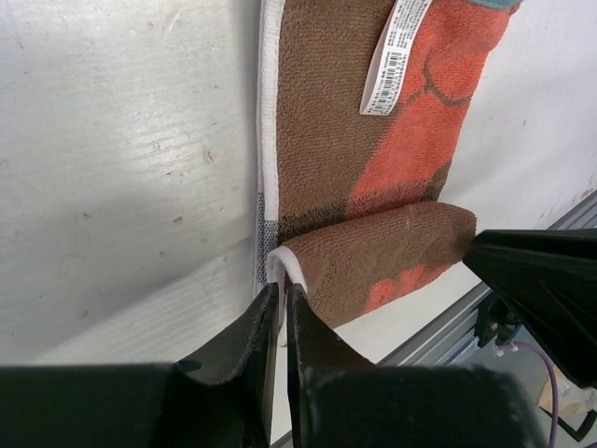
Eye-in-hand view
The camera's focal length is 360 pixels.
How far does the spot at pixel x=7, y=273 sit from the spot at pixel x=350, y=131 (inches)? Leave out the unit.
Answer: 5.6
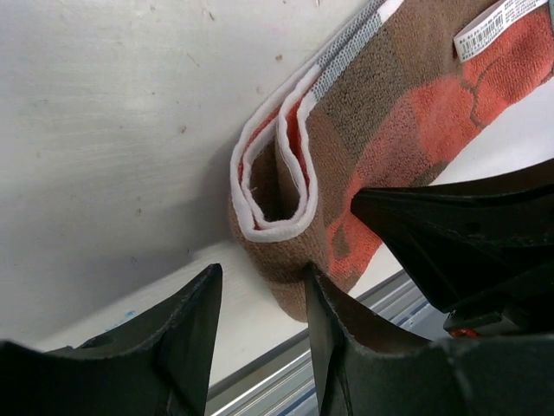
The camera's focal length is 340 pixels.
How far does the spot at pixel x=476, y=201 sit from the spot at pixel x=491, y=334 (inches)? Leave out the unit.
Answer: 2.4
